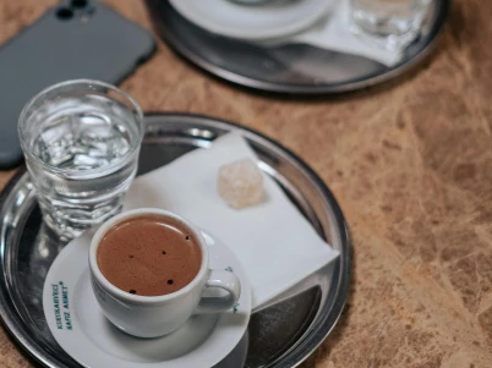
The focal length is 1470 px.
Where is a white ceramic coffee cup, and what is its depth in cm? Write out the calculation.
Pixel: (162, 305)
Endpoints: (91, 280), (239, 297)
Apparent span = √((239 - 91)² + (297 - 280)²) = 149 px
True span ≈ 8.0 cm
Distance from the camera = focal length · true span / apparent span = 1470 · 8.0 / 149 = 78.9 cm
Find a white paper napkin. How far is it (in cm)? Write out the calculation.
Pixel: (242, 230)
Endpoints: (164, 166), (316, 272)
Apparent span = √((316 - 164)² + (272 - 166)²) = 185 px
True span ≈ 11.0 cm
Distance from the camera = focal length · true span / apparent span = 1470 · 11.0 / 185 = 87.4 cm
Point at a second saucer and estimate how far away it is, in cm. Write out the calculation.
Pixel: (136, 351)
Endpoints: (43, 307), (239, 341)
Apparent span = √((239 - 43)² + (341 - 307)²) = 199 px
True span ≈ 10.9 cm
Distance from the camera = focal length · true span / apparent span = 1470 · 10.9 / 199 = 80.5 cm
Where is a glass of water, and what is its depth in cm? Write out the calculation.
Pixel: (81, 152)
Endpoints: (72, 236), (87, 80)
Apparent span = √((87 - 72)² + (236 - 80)²) = 157 px
True span ≈ 9.6 cm
Distance from the camera = focal length · true span / apparent span = 1470 · 9.6 / 157 = 89.9 cm
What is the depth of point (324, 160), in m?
0.924
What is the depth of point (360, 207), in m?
0.897
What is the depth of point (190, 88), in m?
0.973
